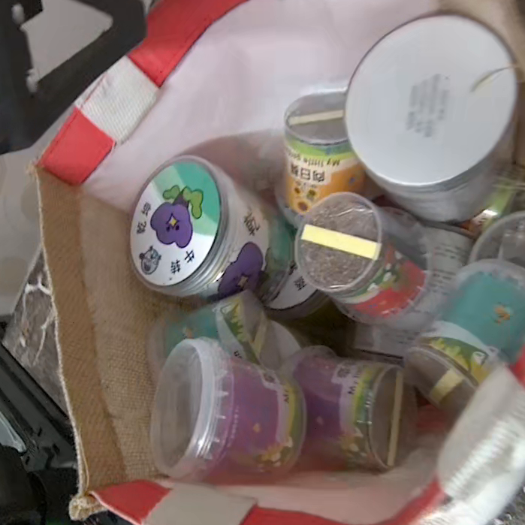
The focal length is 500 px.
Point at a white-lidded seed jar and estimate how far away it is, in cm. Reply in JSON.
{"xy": [434, 82], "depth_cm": 25.3}
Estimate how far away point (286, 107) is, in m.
0.338
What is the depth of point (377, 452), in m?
0.274
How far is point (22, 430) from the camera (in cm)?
61.2
